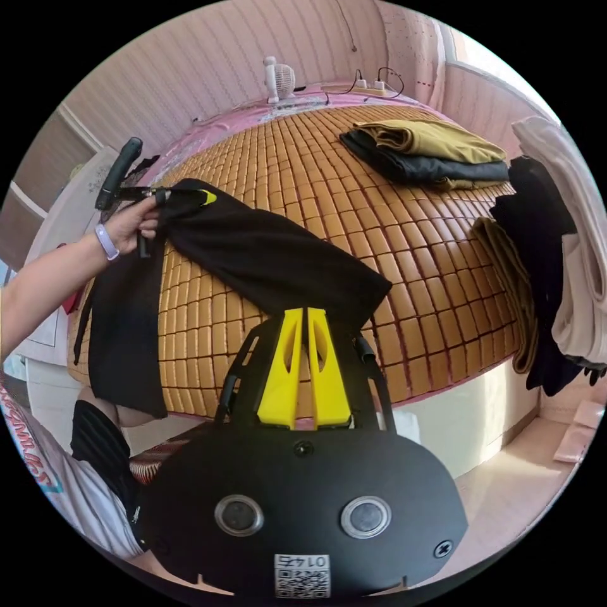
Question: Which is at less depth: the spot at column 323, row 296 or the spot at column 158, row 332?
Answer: The spot at column 323, row 296

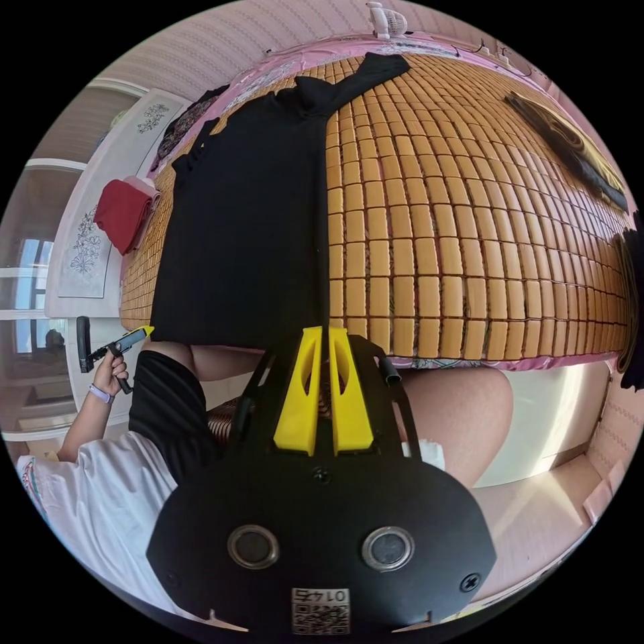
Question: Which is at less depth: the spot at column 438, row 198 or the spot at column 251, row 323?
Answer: The spot at column 438, row 198

